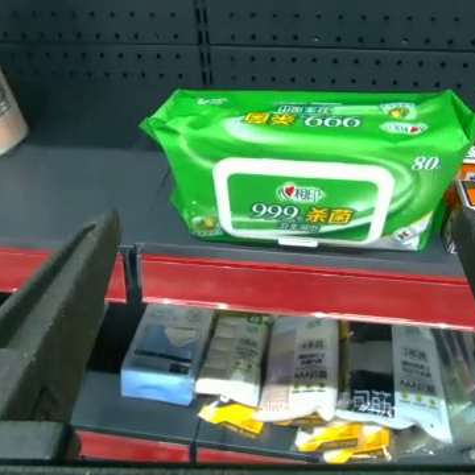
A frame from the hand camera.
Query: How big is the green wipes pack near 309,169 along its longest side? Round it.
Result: I'd put the green wipes pack near 309,169 at 19 cm.
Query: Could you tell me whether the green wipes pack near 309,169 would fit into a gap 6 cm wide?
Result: no
